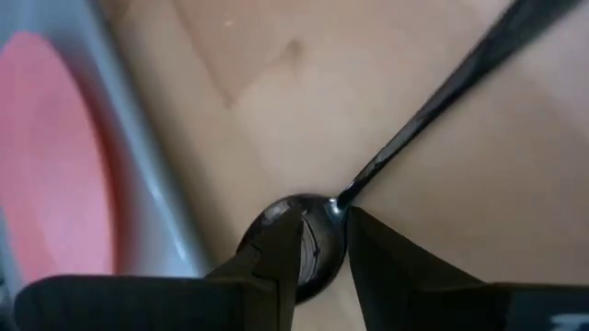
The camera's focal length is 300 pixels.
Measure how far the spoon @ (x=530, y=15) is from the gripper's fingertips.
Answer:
Roughly 0.084 meters.
